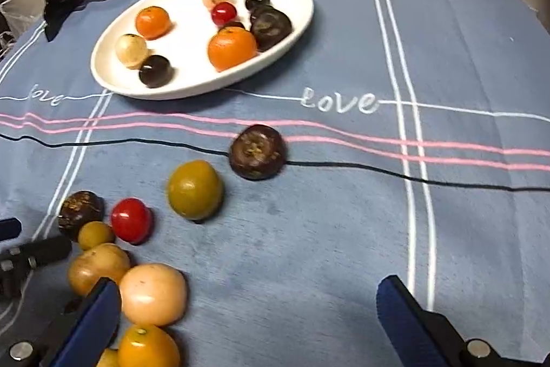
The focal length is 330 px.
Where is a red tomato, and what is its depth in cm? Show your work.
Location: (130, 217)
Edges: (123, 240), (140, 200)
Span in pixels = sqrt((140 - 123)^2 + (240 - 200)^2) = 43 px
Actual span ≈ 3.2 cm
Depth = focal length * actual span / span in pixels = 330 * 3.2 / 43 = 24.6 cm
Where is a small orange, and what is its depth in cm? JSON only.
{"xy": [232, 46], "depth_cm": 27.6}
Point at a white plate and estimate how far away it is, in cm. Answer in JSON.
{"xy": [184, 46], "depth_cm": 35.0}
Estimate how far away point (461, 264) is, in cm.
17.5
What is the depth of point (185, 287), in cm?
20.5
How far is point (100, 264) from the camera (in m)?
0.20
